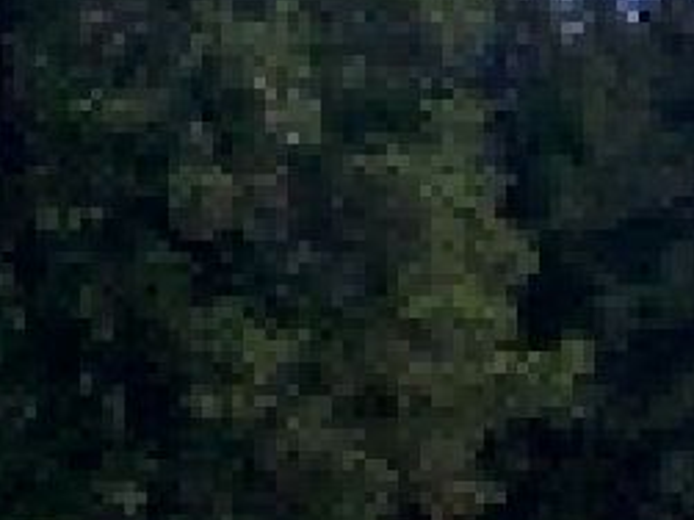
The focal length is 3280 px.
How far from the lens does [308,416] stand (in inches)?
1402

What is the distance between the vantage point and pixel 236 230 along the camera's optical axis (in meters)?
35.6

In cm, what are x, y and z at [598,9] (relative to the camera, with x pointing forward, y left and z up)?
(6377, -490, 486)

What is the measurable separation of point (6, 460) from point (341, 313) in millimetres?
3949

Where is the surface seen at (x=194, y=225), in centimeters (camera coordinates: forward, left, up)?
(3462, 152, 36)

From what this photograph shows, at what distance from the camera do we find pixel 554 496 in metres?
56.8

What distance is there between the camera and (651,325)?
5628 centimetres

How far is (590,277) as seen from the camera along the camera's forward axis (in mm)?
56831

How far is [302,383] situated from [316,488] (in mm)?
1152

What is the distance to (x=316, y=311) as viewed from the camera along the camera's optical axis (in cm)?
3590

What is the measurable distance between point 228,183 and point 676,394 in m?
22.7

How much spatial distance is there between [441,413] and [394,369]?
1485 millimetres

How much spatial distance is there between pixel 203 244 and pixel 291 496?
114 inches

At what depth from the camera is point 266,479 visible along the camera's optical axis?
118 feet

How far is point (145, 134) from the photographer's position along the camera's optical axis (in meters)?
34.2

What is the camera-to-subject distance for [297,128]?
113ft

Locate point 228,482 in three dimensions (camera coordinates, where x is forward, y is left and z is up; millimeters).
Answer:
(35702, 1222, -2384)
